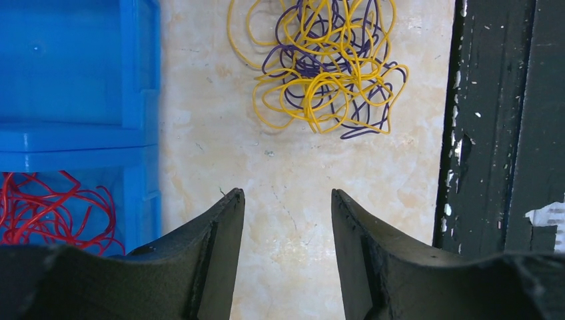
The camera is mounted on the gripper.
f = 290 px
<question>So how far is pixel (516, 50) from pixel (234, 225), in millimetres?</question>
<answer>302 millimetres</answer>
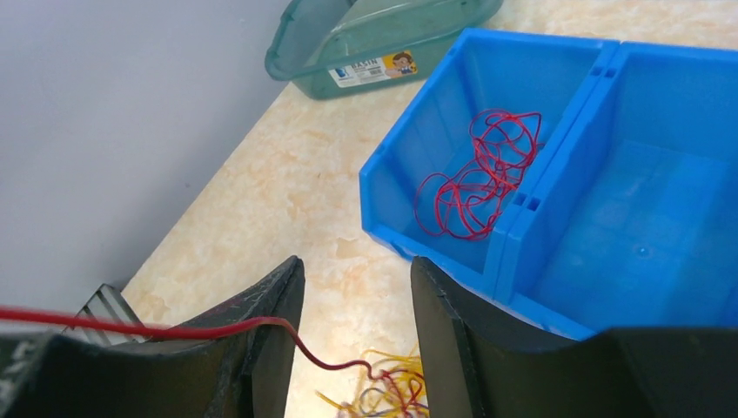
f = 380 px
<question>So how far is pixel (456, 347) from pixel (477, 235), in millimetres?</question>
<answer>334 millimetres</answer>
